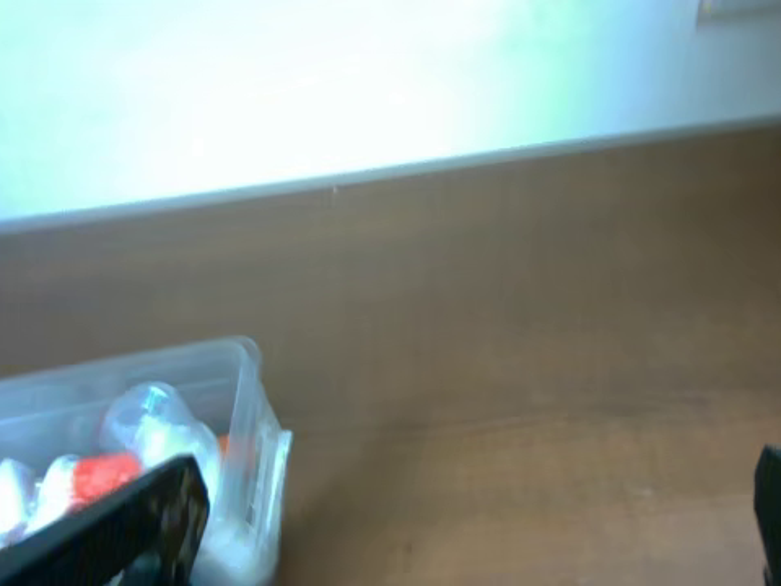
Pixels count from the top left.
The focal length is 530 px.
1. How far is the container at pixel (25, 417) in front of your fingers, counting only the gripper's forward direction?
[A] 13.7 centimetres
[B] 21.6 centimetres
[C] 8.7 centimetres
B
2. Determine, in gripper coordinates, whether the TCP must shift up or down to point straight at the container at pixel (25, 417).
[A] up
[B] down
B
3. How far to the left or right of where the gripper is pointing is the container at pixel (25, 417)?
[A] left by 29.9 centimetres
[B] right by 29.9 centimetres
A
